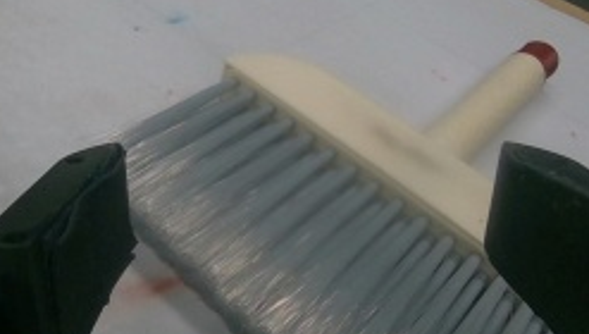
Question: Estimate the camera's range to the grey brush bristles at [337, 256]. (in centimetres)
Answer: That's 15.0 cm.

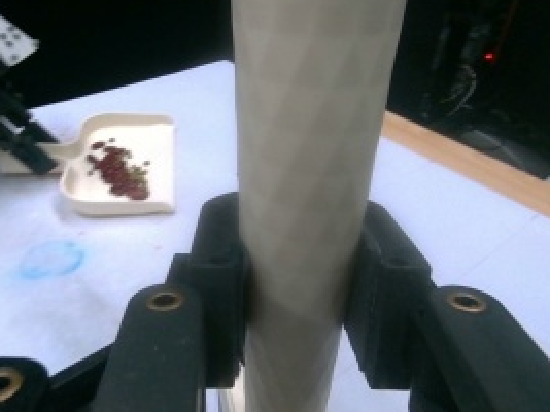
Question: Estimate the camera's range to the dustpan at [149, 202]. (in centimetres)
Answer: That's 40.2 cm.

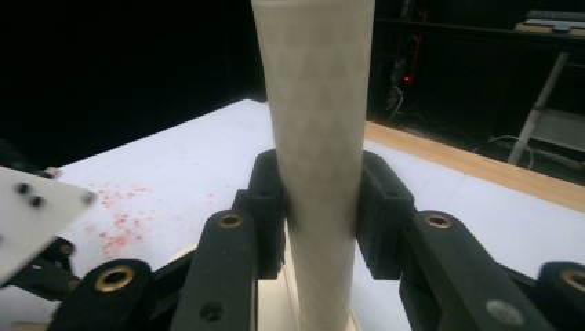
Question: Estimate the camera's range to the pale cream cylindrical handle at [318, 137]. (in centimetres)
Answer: That's 7.1 cm.

